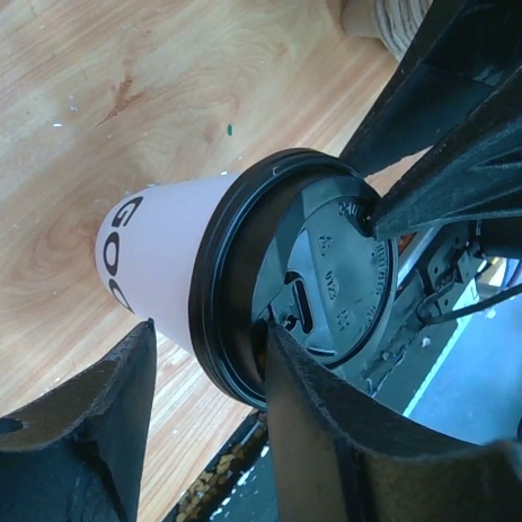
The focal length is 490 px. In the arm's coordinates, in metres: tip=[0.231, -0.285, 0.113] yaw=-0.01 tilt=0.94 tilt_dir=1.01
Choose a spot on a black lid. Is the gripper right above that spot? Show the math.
Black lid: at (293, 265)
Where the gripper would land: (209, 332)
Error right in the picture ≈ 0.023 m
Error up in the picture ≈ 0.020 m
Picture right, in the arm's axes = (cos(yaw), sin(yaw)) = (cos(-0.01), sin(-0.01)) = (1.000, -0.010)
Picture up, in the arm's axes = (-sin(yaw), cos(yaw)) = (0.010, 1.000)
Move = error right × picture right + error up × picture up = 0.023 × (1.000, -0.010) + 0.020 × (0.010, 1.000) = (0.023, 0.020) m
Target = tip + move = (0.231, -0.285) + (0.023, 0.020) = (0.254, -0.265) m
Distance to move = √(0.023² + 0.020²) = 0.030 m
Lined up (within 0.02 m)? 0.030 ≥ 0.02, so no
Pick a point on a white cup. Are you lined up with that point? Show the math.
White cup: at (157, 222)
Where the gripper would land: (209, 332)
Error right in the picture ≈ 0.008 m (measured in the arm's xy plane; from this camera angle, the point appears left of the landing spot)
Error up in the picture ≈ 0.032 m
Picture right, in the arm's axes = (cos(yaw), sin(yaw)) = (cos(-0.01), sin(-0.01)) = (1.000, -0.010)
Picture up, in the arm's axes = (-sin(yaw), cos(yaw)) = (0.010, 1.000)
Move = error right × picture right + error up × picture up = 0.008 × (1.000, -0.010) + 0.032 × (0.010, 1.000) = (0.008, 0.032) m
Target = tip + move = (0.231, -0.285) + (0.008, 0.032) = (0.239, -0.253) m
Distance to move = √(0.008² + 0.032²) = 0.033 m
Lined up (within 0.02 m)? 0.033 ≥ 0.02, so no
